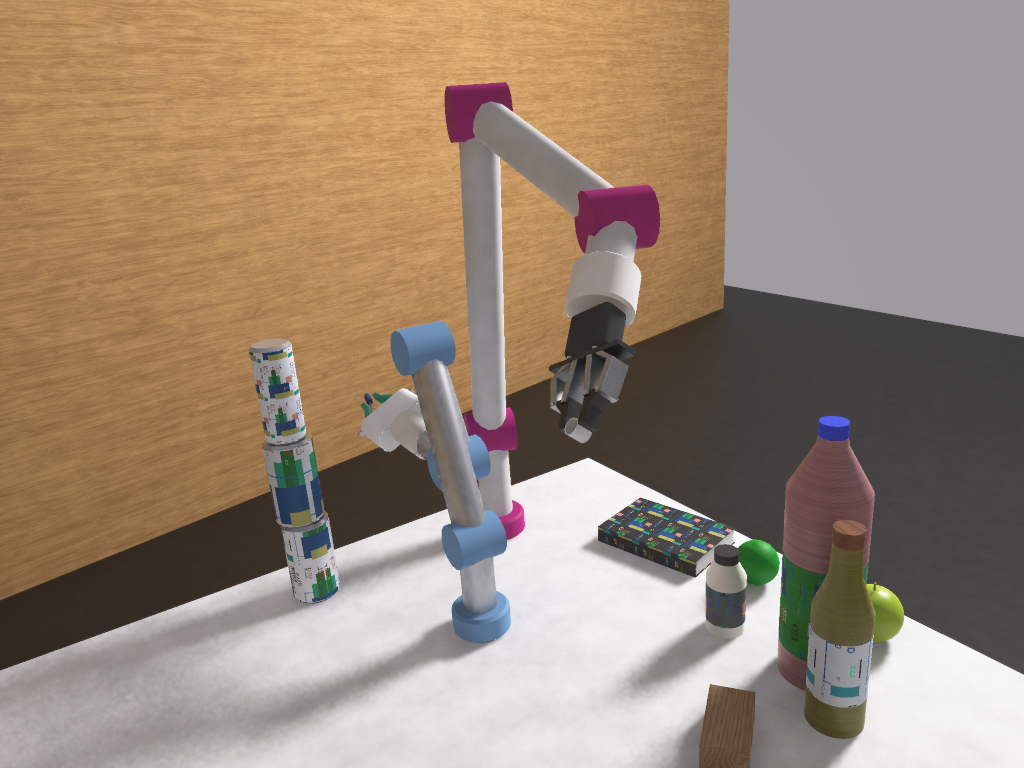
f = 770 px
> What's the range from the camera to the can seen at <277, 391>?
99.0 centimetres
> Which is more close to camera, the surface at <945, 460> or the book seen at <666, 535>?
the book seen at <666, 535>
> the surface at <340, 750> or the surface at <517, 14> nearer to camera
the surface at <340, 750>
> Can you tell me whether the surface at <474, 401> or the bottle seen at <725, 593> is closer to the camera?
the bottle seen at <725, 593>
> What's the extra depth of the surface at <487, 143> beyond the surface at <591, 377>?
20.5 centimetres
> Camera distance of the surface at <794, 519>?
82.0 centimetres
> What is the Euclidean distance between the surface at <474, 401> and the bottle seen at <725, 593>?
44.5 centimetres
